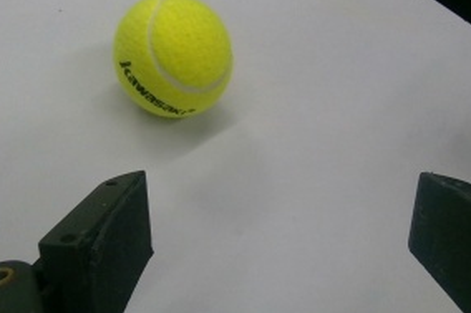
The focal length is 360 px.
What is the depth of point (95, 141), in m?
0.204
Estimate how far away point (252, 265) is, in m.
0.190
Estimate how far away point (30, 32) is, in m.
0.233
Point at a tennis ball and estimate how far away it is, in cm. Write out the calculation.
Position in the image: (171, 55)
Endpoints: (113, 55), (231, 55)
Apparent size = 231 - 113 = 118 px
Real size ≈ 6.2 cm
Distance from the camera = focal length * real size / apparent size = 360 * 6.2 / 118 = 18.9 cm
